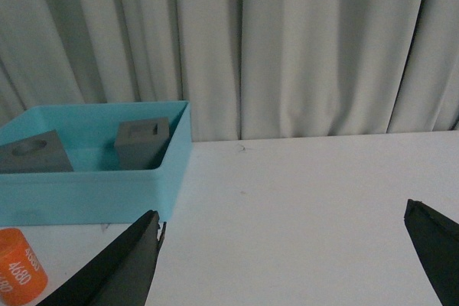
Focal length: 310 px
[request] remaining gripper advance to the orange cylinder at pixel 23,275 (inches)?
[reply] about 5.7 inches
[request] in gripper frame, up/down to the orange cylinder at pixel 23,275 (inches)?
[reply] down: 9.0 inches
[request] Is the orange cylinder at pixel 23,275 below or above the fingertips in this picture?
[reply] below
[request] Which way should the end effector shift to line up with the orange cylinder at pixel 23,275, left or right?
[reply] left
